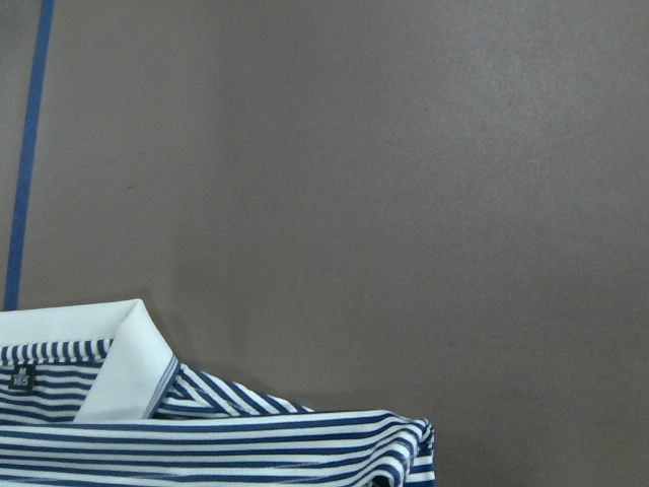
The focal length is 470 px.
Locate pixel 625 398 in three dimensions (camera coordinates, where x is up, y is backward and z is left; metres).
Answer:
(-0.068, -0.204, -0.131)

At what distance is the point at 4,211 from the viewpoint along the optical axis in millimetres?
287

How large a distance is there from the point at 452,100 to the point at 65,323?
0.241m

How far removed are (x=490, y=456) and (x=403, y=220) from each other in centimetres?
11.6

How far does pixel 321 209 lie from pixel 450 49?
11.0cm

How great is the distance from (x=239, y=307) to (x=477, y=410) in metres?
0.126

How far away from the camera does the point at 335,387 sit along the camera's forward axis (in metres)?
0.229

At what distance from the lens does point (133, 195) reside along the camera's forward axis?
272 mm

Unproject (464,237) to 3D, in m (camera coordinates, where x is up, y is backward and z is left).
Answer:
(0.002, -0.231, -0.068)

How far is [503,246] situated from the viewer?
0.226 meters

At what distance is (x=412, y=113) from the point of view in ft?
0.816

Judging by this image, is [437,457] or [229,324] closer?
[437,457]

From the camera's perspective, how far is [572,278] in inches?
8.56

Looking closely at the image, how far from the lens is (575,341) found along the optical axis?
212mm

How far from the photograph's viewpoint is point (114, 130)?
28.4 centimetres

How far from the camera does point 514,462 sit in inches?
8.17

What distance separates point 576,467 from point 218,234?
0.203 m

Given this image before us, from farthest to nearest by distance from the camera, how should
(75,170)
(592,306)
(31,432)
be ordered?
(75,170) → (31,432) → (592,306)

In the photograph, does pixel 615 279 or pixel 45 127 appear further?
pixel 45 127

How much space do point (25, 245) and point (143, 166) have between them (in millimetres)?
86

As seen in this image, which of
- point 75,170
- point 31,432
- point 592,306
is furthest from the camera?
point 75,170

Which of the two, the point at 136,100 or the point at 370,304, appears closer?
the point at 370,304

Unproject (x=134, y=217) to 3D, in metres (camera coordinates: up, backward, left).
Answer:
(0.014, -0.269, 0.110)
